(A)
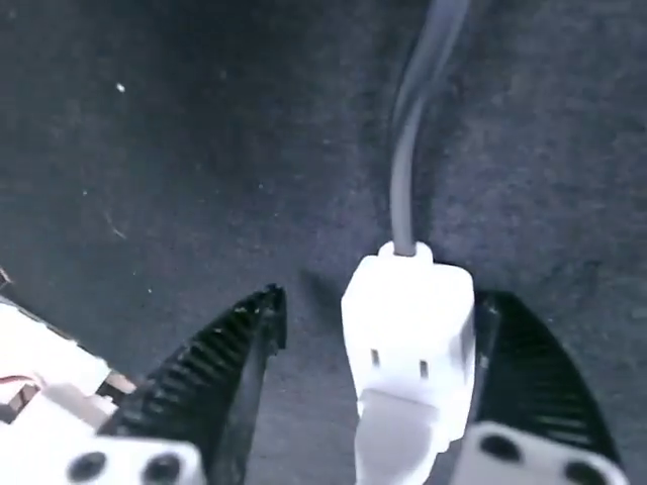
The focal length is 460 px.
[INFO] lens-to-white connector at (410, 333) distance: 4.2 inches.
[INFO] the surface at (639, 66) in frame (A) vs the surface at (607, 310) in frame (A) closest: The surface at (639, 66) in frame (A).
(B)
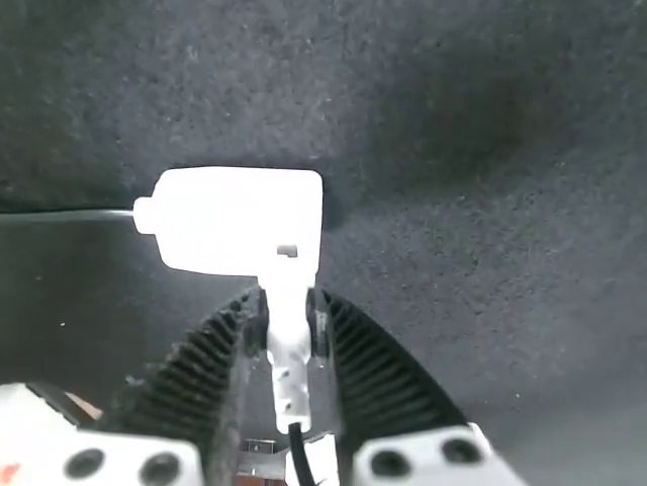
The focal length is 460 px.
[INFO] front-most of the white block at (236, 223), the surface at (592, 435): The white block at (236, 223).
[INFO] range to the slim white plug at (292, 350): 5.0 inches.
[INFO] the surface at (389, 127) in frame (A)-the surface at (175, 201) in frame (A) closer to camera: The surface at (389, 127) in frame (A).
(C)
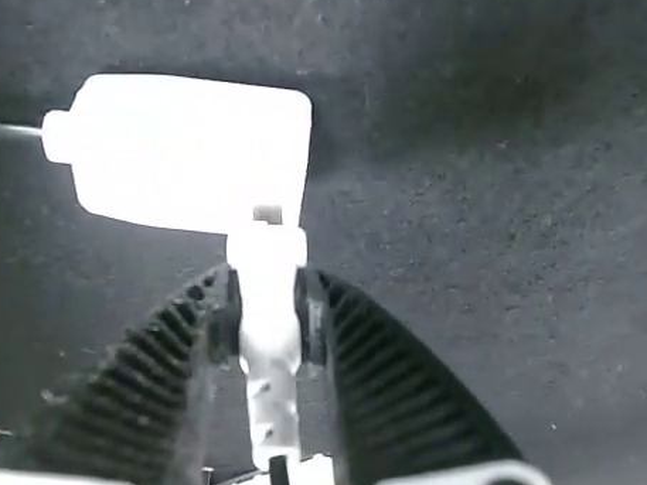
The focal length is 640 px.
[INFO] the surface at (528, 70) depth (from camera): 5.3 inches.
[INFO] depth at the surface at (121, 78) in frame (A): 4.2 inches.
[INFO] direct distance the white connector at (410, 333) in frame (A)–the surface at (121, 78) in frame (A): 3.5 inches.
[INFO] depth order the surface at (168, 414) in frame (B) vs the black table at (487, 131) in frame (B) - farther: The black table at (487, 131) in frame (B).
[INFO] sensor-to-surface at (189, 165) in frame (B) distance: 5.5 inches.
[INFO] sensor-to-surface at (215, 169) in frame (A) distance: 4.5 inches.
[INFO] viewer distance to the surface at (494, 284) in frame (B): 6.9 inches.
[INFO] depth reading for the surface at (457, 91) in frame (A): 3.4 inches.
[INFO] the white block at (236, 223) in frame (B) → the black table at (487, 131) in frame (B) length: 3.0 inches.
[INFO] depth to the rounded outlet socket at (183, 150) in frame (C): 5.2 inches.
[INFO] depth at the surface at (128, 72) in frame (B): 4.7 inches.
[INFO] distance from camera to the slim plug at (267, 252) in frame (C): 5.0 inches.
